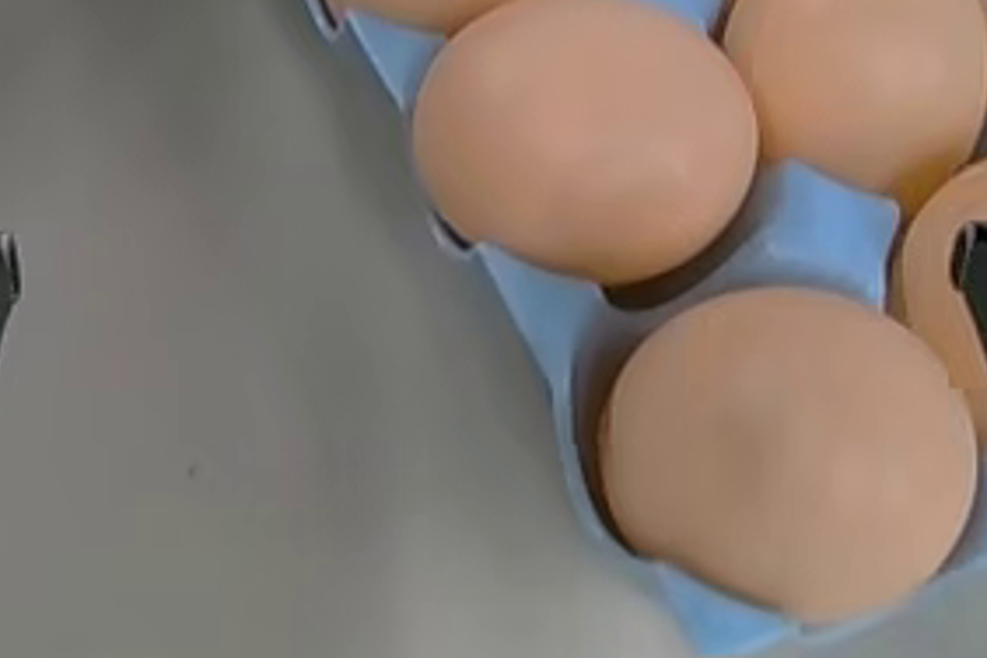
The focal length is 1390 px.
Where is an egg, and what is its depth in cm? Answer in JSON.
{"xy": [579, 120], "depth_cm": 17.8}
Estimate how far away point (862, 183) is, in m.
0.193
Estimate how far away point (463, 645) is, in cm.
17.0
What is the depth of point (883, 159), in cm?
19.3
